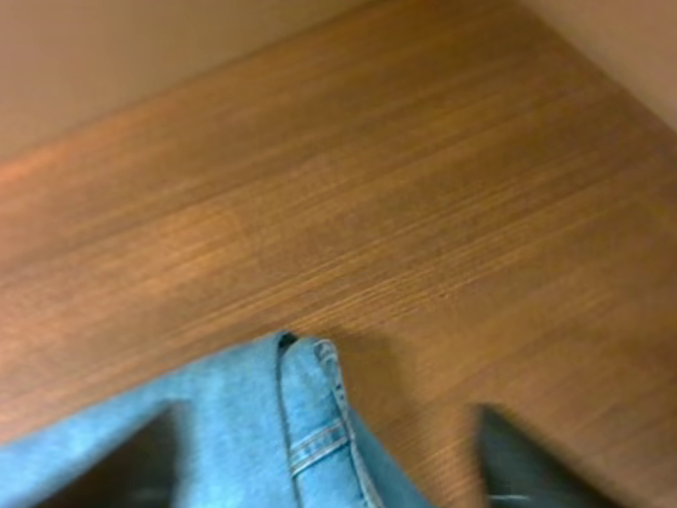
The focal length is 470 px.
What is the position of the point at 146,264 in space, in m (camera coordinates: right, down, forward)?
(-0.135, 0.007, 0.328)

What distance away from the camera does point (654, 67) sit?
0.337 metres

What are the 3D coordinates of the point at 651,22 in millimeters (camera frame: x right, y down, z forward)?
(222, -164, 325)

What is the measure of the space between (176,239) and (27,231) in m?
0.121

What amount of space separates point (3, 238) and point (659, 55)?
0.503 meters

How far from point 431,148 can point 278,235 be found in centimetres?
13.3

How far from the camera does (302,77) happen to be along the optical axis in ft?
1.301

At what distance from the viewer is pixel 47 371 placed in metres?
0.298

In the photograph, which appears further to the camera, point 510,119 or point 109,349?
point 510,119

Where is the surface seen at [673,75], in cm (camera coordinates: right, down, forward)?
(23.8, -12.7, 32.6)

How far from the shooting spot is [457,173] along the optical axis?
33.7 centimetres

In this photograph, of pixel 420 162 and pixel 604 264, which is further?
pixel 420 162

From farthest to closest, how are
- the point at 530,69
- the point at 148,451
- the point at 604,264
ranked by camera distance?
the point at 530,69 > the point at 604,264 > the point at 148,451

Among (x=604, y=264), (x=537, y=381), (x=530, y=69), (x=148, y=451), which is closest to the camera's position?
(x=148, y=451)

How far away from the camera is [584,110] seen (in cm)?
35.3

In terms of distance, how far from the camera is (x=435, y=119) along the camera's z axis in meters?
0.362

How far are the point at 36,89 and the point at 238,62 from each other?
161 millimetres

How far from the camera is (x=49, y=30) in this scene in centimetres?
32.7

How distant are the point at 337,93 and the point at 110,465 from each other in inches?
13.95

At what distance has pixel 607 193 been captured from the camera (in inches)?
12.53

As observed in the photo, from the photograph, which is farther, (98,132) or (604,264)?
(98,132)

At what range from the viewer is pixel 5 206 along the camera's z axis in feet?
1.195

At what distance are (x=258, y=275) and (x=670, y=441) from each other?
257 mm
